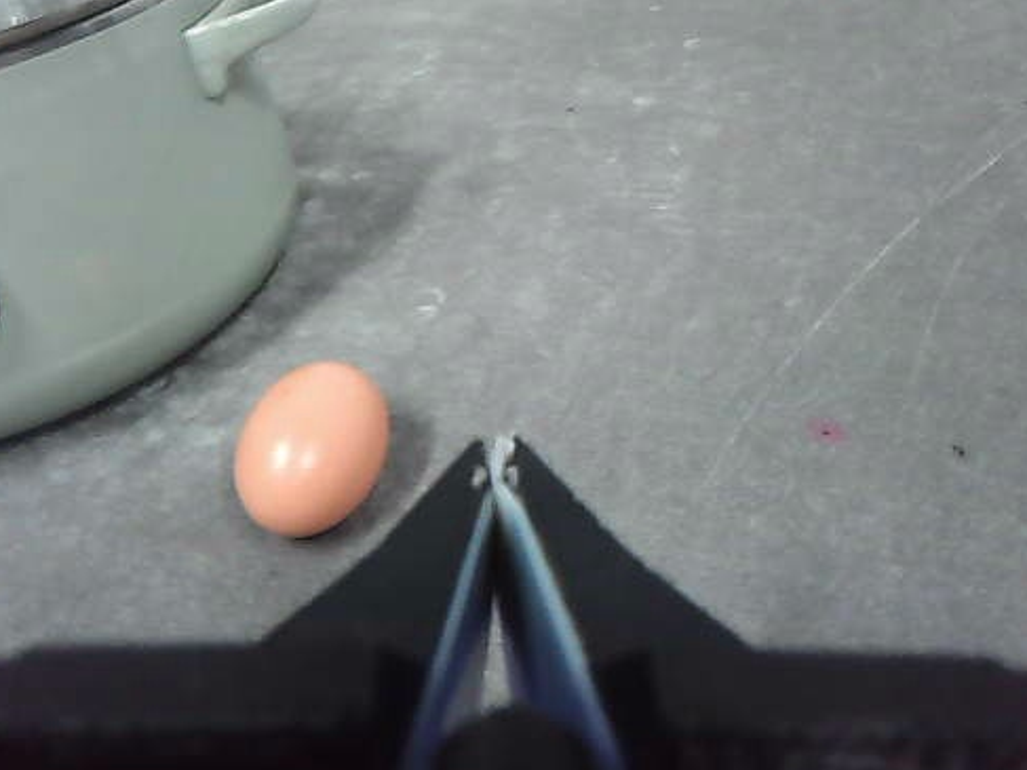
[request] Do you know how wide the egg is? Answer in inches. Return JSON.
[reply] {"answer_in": 1.8}
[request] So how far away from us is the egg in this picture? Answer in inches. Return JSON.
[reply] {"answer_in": 10.9}
